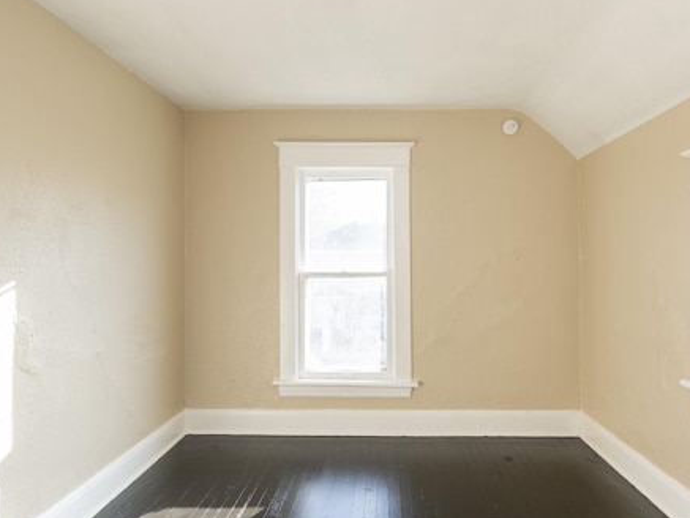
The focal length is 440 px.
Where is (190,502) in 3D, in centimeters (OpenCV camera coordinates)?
(-80, 128, 242)

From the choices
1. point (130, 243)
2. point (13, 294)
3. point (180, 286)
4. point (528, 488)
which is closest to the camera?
point (13, 294)

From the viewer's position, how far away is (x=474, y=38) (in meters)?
2.18

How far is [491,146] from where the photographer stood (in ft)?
10.3

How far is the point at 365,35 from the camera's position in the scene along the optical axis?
7.28 ft

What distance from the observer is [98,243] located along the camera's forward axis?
250 cm

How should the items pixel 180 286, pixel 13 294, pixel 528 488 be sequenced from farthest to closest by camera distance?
pixel 180 286 > pixel 528 488 > pixel 13 294

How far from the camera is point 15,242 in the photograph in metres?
2.00

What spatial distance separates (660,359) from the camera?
214 centimetres

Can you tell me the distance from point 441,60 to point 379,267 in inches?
57.7

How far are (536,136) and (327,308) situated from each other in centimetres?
199

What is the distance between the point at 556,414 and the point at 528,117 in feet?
7.13

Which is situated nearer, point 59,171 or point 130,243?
point 59,171

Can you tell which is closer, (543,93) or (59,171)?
(59,171)

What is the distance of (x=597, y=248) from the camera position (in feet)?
9.30

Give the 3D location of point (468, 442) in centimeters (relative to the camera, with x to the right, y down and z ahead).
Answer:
(87, 129, 300)

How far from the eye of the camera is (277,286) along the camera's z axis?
10.9ft

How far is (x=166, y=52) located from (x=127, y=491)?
240 centimetres

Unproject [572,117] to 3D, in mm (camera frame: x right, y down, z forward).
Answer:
(1486, -921, 2742)

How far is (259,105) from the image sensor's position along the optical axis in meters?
3.28

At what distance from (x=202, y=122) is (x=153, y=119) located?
1.51ft

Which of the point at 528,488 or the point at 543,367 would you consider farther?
the point at 543,367

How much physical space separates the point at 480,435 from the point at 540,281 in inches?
47.0
